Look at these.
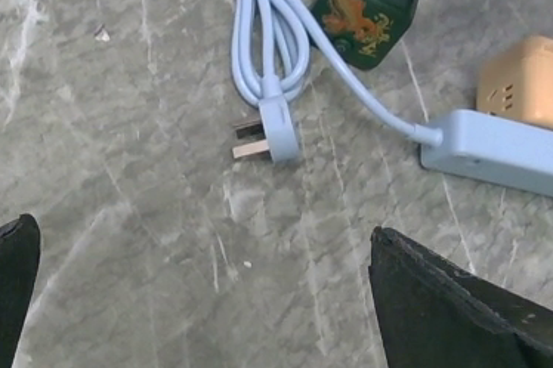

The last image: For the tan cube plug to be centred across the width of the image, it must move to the left.
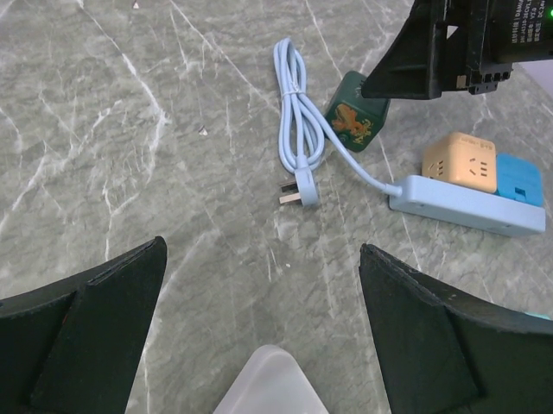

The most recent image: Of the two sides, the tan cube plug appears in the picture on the right.
